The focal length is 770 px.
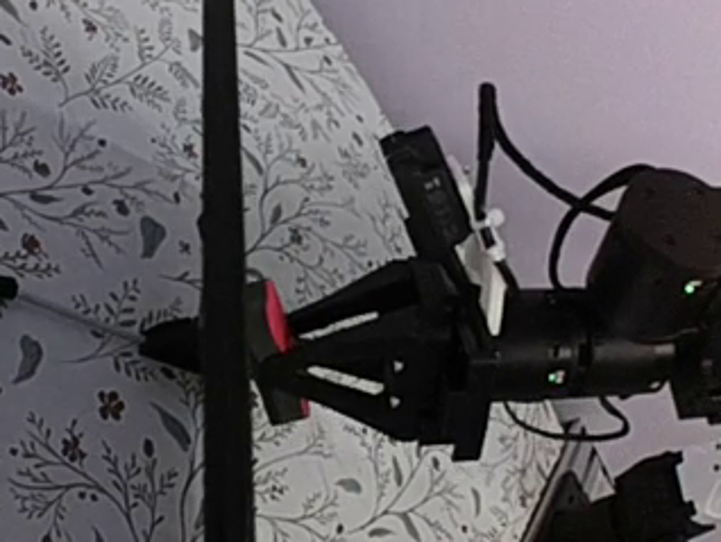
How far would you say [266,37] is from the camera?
71.3 cm

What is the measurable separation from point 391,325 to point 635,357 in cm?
12.4

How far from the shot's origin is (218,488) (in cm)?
8.6

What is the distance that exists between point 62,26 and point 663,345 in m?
0.42

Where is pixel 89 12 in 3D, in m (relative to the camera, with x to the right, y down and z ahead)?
(-0.188, -0.186, 0.506)

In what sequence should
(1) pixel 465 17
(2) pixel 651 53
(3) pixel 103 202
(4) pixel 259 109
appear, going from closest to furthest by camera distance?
1. (3) pixel 103 202
2. (4) pixel 259 109
3. (2) pixel 651 53
4. (1) pixel 465 17

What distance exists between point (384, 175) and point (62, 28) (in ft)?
1.22

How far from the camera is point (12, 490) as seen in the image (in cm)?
29.9

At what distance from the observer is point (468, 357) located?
33.7 cm

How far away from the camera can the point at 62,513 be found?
0.31 m

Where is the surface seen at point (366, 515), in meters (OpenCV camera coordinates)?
(0.006, 0.159, 0.488)

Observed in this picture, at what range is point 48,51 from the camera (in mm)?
452

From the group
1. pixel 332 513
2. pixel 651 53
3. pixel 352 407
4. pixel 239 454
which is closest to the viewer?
pixel 239 454

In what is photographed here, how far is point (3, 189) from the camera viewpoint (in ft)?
1.22

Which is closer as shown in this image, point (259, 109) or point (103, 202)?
point (103, 202)

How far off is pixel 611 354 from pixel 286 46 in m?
0.49

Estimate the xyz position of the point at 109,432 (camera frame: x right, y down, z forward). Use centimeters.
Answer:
(-12.1, 7.9, 35.7)

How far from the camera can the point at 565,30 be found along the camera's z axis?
0.80 metres

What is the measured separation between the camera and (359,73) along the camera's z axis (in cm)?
90.5

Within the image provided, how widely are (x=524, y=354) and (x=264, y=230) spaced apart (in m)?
0.25

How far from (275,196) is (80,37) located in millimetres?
188
